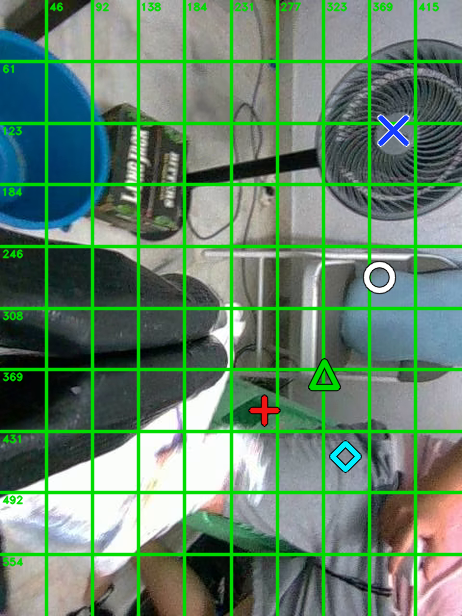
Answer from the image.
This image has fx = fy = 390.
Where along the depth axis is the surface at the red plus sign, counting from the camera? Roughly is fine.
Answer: 100 cm
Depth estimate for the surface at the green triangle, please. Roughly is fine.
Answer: 114 cm
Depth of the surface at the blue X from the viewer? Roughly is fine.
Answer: 61 cm
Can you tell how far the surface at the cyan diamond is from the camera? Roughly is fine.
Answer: 69 cm
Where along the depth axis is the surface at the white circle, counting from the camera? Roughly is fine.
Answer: 121 cm
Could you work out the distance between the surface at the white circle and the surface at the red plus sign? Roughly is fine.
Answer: 56 cm
